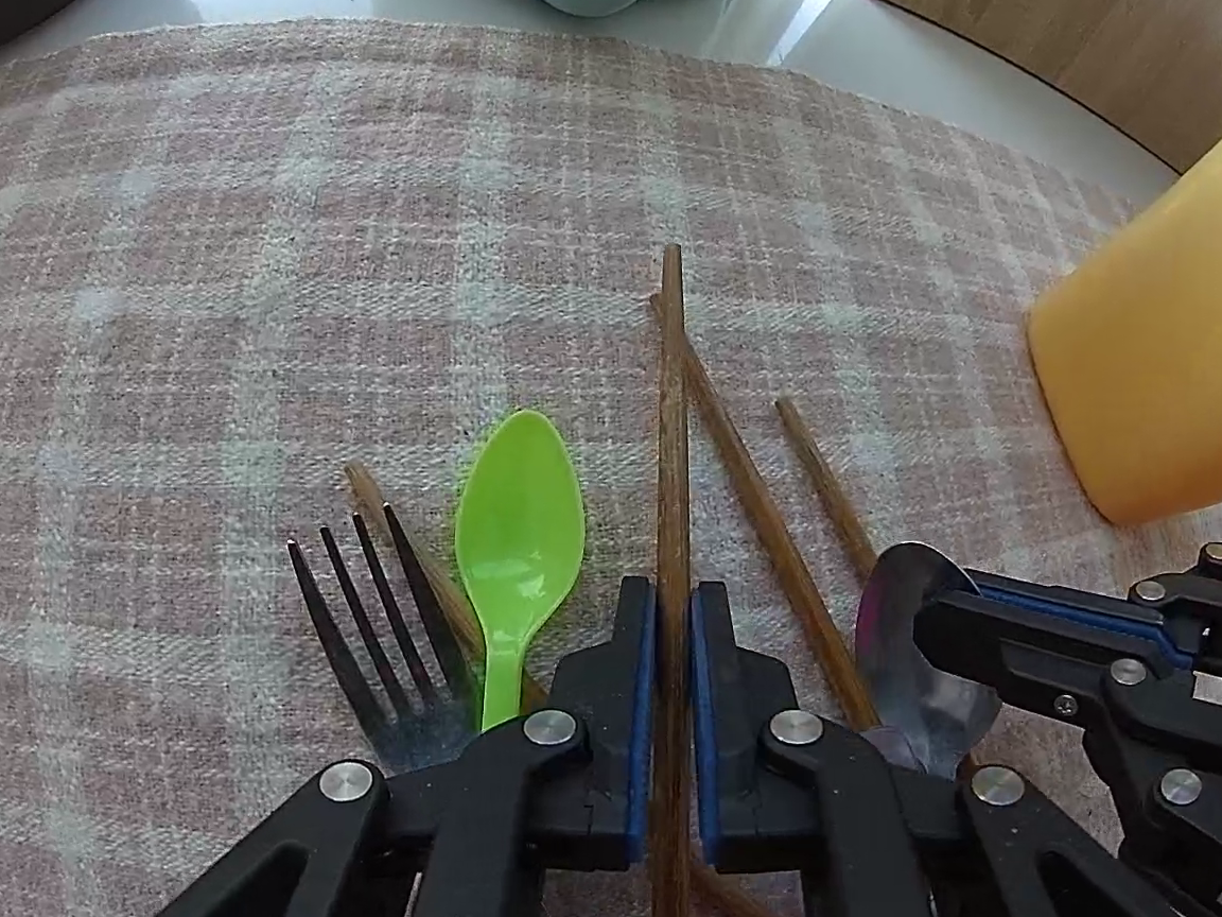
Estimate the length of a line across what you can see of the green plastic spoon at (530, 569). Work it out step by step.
Actual size ≈ 2.2 cm
Endpoints: (459, 569), (579, 569)
Apparent size = 579 - 459 = 120 px
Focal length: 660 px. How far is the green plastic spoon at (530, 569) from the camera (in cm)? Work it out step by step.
Distance = focal length * actual size / apparent size = 660 * 2.2 / 120 = 12.1 cm
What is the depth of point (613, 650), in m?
0.097
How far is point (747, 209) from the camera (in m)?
0.180
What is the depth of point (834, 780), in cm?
6.8
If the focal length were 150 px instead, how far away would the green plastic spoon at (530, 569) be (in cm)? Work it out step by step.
Distance = focal length * actual size / apparent size = 150 * 2.2 / 120 = 2.8 cm
